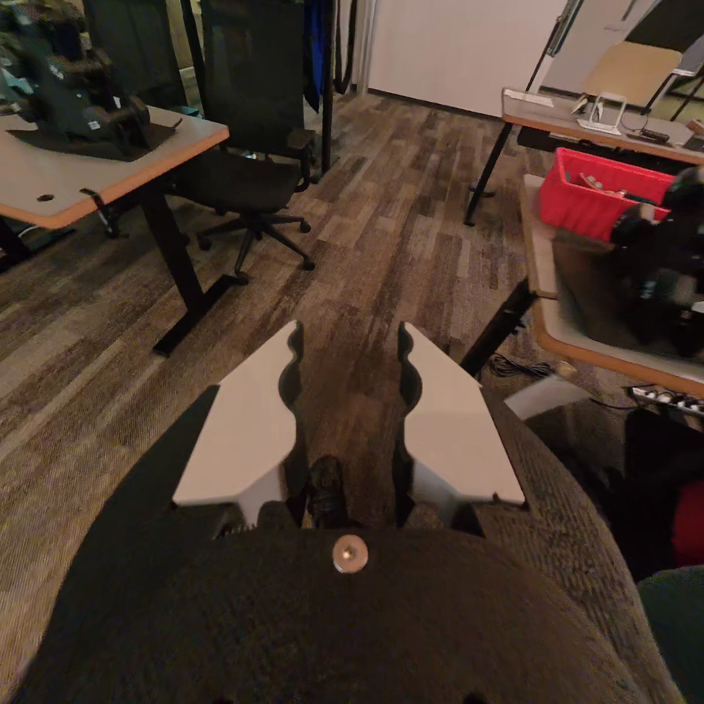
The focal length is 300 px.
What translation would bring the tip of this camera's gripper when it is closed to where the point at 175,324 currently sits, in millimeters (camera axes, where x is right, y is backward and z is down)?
(-811, -1203, -111)

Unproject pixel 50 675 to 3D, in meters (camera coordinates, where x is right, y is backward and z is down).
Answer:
(-0.042, -0.041, 0.045)

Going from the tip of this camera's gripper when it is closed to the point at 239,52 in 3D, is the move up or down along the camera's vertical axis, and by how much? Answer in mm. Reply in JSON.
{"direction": "up", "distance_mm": 1313}

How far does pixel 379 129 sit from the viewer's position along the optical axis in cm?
334.7

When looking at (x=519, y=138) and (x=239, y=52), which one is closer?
(x=239, y=52)

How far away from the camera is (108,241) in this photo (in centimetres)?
168.8

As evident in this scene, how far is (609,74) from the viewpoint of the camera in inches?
61.94

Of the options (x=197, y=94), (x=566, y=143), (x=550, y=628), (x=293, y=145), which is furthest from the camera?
(x=197, y=94)

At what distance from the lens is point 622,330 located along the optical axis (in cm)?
55.0

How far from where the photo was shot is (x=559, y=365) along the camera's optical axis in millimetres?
584

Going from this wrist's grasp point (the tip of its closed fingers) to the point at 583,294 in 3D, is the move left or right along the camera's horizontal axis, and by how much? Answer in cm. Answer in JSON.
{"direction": "right", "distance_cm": 47.2}

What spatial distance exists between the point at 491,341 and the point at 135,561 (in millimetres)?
1096

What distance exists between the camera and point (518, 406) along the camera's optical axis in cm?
73.8

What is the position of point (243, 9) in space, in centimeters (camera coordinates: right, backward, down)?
(-45.4, -123.3, -143.0)

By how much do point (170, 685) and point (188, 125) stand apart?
148.9 cm

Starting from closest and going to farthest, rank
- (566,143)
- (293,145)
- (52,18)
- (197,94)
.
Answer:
(52,18) → (293,145) → (566,143) → (197,94)

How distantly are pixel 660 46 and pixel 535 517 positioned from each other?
8.207 feet

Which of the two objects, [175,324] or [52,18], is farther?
[175,324]

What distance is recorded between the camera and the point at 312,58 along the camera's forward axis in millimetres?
2152

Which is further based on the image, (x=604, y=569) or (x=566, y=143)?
(x=566, y=143)

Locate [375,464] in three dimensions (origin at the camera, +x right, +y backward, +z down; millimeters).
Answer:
(88, -1117, 423)

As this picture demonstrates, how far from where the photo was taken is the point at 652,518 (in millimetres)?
638

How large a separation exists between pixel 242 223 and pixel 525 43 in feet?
14.105

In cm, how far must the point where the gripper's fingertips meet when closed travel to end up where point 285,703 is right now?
13.0

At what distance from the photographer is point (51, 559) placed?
33.66 inches

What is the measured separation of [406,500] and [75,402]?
128.8 cm

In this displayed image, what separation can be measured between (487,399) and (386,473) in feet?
3.632
